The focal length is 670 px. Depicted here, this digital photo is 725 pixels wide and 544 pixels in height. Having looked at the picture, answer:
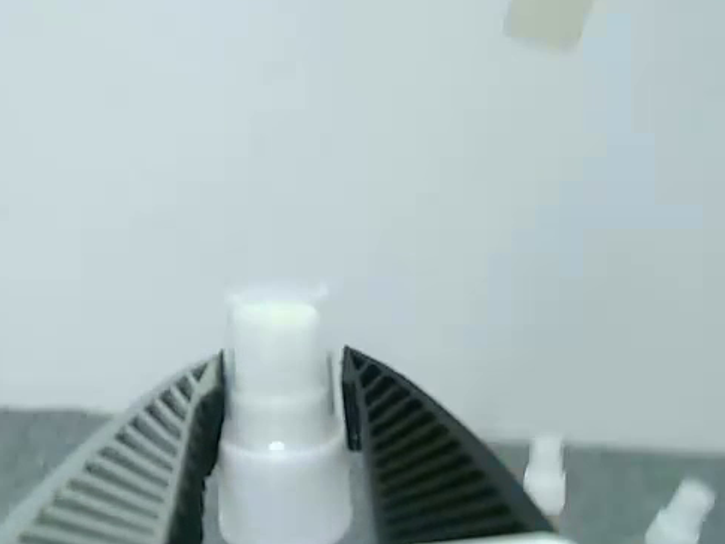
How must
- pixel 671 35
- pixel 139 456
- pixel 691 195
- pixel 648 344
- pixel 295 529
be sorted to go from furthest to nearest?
pixel 648 344
pixel 691 195
pixel 671 35
pixel 295 529
pixel 139 456

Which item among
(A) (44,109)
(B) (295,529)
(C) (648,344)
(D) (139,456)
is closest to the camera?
(D) (139,456)

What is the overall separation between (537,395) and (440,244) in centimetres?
18.3

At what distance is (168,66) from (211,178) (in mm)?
84

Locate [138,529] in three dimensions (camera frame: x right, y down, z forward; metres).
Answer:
(-0.027, 0.032, 0.082)

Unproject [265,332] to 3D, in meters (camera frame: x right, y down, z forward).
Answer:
(-0.017, 0.011, 0.119)

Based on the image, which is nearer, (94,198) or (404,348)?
(94,198)

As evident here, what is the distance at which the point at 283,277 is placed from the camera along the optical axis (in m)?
0.535

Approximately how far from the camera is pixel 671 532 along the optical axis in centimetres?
39.6

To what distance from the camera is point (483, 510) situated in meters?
0.087

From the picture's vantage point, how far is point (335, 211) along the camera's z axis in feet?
1.700

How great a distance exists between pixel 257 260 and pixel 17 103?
0.667 feet

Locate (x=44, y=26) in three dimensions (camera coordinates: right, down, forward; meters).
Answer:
(-0.210, -0.163, 0.432)

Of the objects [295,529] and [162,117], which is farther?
[162,117]

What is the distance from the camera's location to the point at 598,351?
61.5 centimetres

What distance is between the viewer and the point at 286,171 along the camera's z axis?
49.8 centimetres

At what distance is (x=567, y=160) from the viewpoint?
1.741ft

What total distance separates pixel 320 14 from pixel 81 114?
0.180 m

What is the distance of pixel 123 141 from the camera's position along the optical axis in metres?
0.470

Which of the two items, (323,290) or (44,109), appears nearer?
(44,109)

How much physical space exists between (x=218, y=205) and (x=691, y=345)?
0.436m

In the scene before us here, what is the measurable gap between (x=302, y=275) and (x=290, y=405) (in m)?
0.418

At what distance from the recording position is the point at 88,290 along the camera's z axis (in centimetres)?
51.4
